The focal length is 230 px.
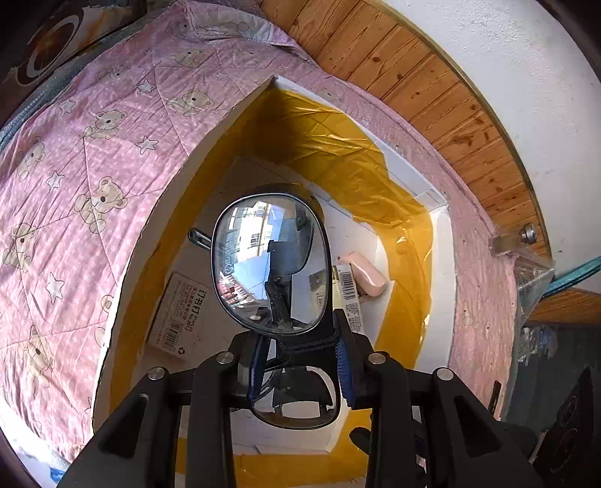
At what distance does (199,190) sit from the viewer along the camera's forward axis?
0.160m

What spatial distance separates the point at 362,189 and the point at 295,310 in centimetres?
20.0

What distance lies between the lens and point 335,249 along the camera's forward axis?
280mm

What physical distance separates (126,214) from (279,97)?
184 mm

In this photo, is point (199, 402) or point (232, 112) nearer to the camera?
point (199, 402)

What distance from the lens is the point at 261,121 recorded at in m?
0.197

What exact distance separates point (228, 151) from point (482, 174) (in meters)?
0.688

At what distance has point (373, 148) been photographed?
0.638 feet

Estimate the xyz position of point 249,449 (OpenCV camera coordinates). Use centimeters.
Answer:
(-5.1, 19.4, 16.4)

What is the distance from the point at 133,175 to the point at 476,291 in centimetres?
69.4

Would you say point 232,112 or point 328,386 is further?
point 232,112

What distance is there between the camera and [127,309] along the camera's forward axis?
0.317 feet

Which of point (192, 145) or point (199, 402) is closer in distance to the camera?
point (199, 402)

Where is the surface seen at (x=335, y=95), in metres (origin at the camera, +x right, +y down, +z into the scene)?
(0.070, -0.321, 0.382)

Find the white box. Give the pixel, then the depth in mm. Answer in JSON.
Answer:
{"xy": [443, 270], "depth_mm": 197}

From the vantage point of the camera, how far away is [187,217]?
0.526 feet

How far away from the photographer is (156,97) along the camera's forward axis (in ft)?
0.724

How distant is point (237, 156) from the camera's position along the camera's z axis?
0.770 feet
